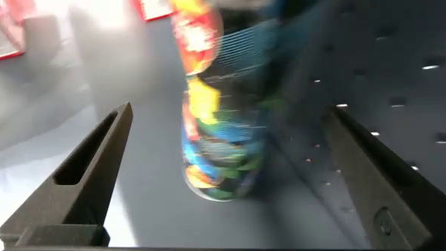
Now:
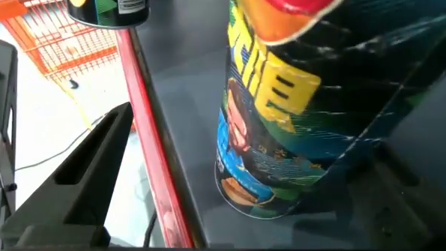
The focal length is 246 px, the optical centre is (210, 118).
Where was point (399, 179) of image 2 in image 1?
on the gripper
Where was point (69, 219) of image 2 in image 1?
on the gripper
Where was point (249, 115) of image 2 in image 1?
moved
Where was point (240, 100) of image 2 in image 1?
moved
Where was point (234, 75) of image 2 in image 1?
moved
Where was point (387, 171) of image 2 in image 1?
on the gripper
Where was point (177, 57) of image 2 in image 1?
out of view
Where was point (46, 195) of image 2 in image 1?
on the gripper
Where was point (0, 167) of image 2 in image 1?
out of view
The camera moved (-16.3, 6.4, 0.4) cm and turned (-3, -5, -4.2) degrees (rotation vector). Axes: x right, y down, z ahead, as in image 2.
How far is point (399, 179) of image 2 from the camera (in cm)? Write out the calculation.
Match in image 1: it moves with the camera, so can't triangulate
Estimated depth ≈ 7.9 cm
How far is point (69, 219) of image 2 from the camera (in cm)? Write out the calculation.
Match in image 1: it moves with the camera, so can't triangulate
Estimated depth ≈ 6.6 cm
